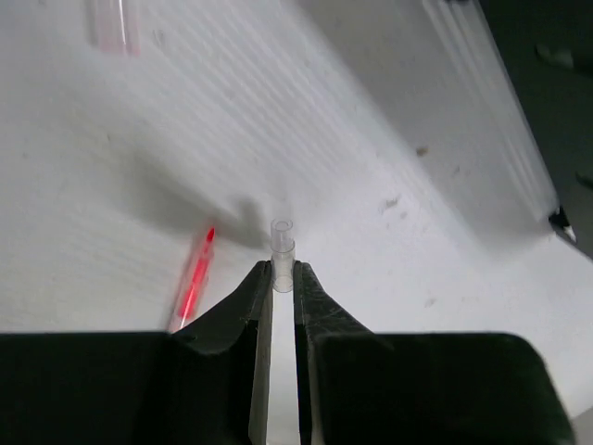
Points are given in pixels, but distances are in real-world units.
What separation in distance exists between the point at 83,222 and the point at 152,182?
28 mm

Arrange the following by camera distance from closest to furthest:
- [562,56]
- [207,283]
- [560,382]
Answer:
1. [562,56]
2. [207,283]
3. [560,382]

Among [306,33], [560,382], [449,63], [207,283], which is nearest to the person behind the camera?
[306,33]

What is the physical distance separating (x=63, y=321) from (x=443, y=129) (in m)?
0.175

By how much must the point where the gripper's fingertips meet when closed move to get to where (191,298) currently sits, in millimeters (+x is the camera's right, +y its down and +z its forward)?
(-41, 14, 7)

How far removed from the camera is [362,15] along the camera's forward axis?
11.3 centimetres

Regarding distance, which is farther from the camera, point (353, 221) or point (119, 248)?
point (353, 221)

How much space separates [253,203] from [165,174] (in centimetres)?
3.4

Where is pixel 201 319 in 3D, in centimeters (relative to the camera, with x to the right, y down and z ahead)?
(-2.3, 2.2, 8.6)

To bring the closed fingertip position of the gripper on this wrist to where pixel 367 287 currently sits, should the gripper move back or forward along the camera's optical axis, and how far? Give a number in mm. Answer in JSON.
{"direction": "forward", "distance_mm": 45}

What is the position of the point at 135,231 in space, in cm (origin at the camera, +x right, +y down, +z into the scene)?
(-6.0, 0.1, 13.4)

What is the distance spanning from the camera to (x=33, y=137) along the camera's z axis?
4.16 inches

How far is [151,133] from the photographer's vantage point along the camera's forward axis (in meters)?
0.115

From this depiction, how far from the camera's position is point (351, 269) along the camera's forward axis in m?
0.182

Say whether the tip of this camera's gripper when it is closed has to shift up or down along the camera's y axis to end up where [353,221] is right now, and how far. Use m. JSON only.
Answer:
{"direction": "up", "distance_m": 0.019}

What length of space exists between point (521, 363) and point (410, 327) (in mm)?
213

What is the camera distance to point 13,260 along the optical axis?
12.6 centimetres

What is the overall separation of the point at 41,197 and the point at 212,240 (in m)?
0.058

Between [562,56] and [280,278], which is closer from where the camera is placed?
[562,56]

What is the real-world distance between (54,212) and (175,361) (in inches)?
4.30

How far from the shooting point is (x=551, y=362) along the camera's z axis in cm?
35.4

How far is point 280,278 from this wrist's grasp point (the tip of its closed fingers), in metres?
0.011

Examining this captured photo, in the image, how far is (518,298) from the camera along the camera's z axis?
25.5cm

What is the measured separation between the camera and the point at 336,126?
0.438ft

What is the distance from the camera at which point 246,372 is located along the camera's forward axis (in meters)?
0.064

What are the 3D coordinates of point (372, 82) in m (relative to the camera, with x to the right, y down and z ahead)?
(0.026, -0.051, 0.128)

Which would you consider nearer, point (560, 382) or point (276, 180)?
point (276, 180)
